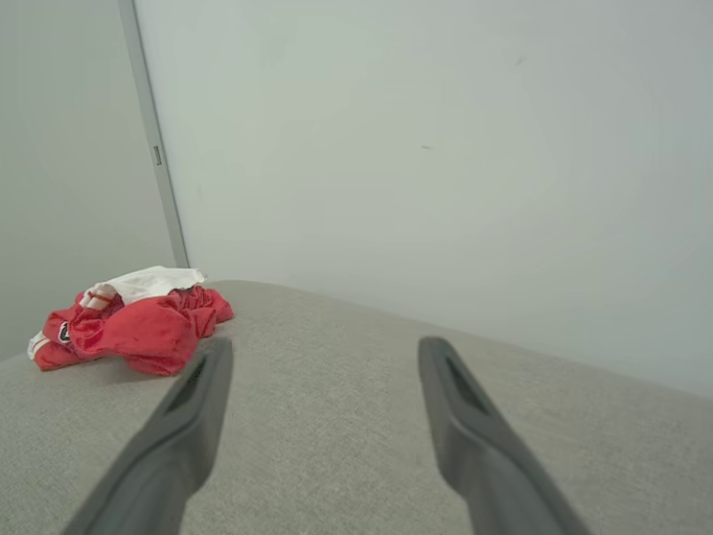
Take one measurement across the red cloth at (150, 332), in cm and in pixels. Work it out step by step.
Physical size ≈ 15.5 cm
Edges: (47, 339), (214, 328)
Apparent size = sqrt((214 - 47)^2 + (339 - 328)^2) = 167 px
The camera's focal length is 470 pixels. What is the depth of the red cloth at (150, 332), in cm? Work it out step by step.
Depth = focal length * physical size / apparent size = 470 * 15.5 / 167 = 43.6 cm
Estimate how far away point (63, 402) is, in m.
0.397
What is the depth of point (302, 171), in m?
0.739
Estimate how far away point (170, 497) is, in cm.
7.2
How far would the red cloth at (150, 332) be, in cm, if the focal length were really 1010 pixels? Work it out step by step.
Depth = focal length * physical size / apparent size = 1010 * 15.5 / 167 = 93.7 cm
